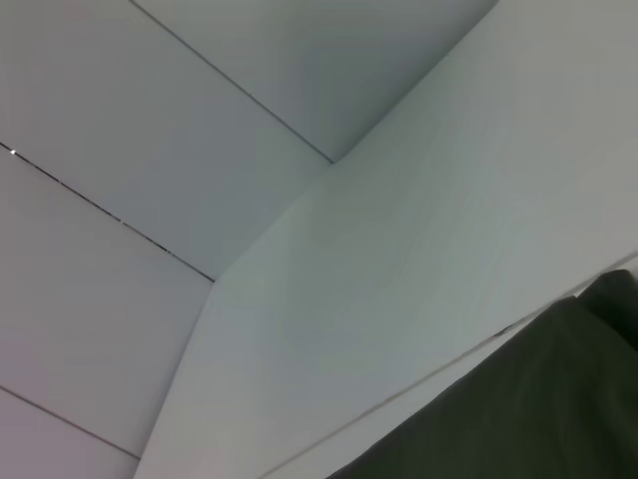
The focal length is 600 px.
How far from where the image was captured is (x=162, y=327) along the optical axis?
1099mm

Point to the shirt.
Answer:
[518, 409]

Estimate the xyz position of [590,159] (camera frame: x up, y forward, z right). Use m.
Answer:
(0.061, 0.456, 0.199)

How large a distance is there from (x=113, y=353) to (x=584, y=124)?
0.824 m

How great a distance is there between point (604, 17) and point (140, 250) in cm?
85.5

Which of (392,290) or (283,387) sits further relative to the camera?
(283,387)

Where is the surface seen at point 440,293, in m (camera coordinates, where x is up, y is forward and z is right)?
(-0.045, 0.514, 0.098)

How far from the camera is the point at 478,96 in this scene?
0.691m

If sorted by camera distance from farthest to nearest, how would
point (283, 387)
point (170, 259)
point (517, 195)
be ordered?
point (170, 259) → point (283, 387) → point (517, 195)

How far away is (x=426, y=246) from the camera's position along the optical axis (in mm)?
582

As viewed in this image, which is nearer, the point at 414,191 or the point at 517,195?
the point at 517,195

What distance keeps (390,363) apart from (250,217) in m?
0.632

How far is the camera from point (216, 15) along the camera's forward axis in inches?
34.25

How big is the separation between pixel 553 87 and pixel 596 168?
150mm

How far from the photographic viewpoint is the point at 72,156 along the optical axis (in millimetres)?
1036

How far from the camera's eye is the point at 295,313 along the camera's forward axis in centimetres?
76.2

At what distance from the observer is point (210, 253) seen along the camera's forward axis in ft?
3.814

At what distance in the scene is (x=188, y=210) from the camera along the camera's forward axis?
1098mm
